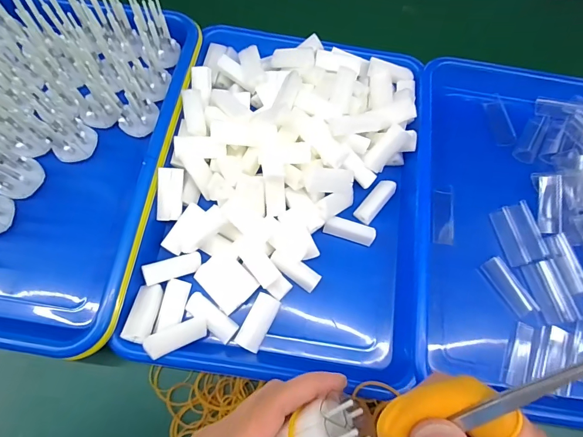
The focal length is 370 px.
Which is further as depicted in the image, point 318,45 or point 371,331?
point 318,45

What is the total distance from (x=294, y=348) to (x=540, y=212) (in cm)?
26.1

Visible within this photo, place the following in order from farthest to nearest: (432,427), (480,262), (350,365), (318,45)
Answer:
(318,45), (480,262), (350,365), (432,427)

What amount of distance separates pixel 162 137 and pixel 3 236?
0.159 metres

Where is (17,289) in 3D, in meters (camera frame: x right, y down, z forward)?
(-0.230, 0.060, 0.311)

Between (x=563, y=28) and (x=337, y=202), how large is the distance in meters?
1.095

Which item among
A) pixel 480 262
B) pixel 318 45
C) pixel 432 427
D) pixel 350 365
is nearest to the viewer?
pixel 432 427

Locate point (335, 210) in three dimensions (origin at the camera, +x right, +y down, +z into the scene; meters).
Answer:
(0.039, -0.007, 0.332)

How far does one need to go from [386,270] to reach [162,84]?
0.277m

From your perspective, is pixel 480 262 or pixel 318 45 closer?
pixel 480 262

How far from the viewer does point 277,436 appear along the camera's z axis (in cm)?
19.2

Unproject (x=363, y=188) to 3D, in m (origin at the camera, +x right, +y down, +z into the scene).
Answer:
(0.068, -0.028, 0.348)

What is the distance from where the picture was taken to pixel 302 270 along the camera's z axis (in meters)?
0.313

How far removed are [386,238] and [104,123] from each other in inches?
11.36

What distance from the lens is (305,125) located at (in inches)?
13.12

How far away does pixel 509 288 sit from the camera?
13.14 inches

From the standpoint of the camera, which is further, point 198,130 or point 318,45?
point 318,45

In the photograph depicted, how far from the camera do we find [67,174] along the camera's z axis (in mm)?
340

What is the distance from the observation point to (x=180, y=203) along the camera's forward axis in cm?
32.5

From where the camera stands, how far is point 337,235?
13.33 inches

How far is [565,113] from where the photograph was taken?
38.3cm

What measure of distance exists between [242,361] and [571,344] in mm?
275

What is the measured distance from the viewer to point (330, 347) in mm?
309
